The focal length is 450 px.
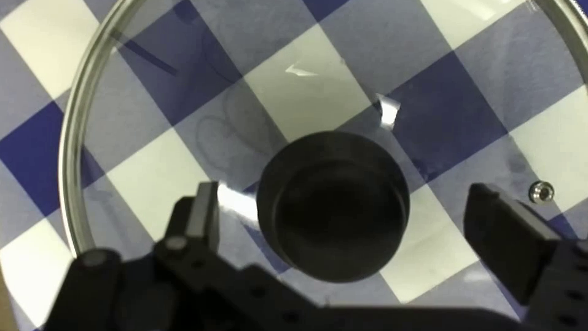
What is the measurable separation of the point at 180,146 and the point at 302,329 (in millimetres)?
146

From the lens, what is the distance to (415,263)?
222mm

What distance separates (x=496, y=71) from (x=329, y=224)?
10.4cm

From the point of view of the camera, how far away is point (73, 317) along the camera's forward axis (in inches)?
3.41

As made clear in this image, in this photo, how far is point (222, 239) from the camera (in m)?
0.222

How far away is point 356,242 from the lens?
0.168 m

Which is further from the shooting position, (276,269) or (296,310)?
(276,269)

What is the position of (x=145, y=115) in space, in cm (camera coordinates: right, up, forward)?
(-7.1, 2.4, 20.9)

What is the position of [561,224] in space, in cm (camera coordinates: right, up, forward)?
(12.0, -2.6, 21.5)

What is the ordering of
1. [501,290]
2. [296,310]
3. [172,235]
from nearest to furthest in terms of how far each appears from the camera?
[296,310] → [172,235] → [501,290]

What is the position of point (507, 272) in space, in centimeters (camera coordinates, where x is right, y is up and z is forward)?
(6.4, -3.2, 14.3)

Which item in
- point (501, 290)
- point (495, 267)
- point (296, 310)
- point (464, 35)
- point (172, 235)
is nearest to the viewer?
point (296, 310)

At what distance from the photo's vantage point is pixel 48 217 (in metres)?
0.221

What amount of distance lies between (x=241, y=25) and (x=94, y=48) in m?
0.070

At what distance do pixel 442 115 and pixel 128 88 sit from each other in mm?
145

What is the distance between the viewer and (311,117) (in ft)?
0.683

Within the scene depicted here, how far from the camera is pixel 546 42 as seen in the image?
0.657ft

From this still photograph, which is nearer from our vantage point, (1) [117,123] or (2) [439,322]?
(2) [439,322]

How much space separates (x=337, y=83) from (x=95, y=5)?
117 millimetres

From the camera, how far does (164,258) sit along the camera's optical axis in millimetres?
109

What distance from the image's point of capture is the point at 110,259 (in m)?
0.104

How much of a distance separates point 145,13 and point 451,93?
14.2 cm

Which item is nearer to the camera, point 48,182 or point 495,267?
point 495,267
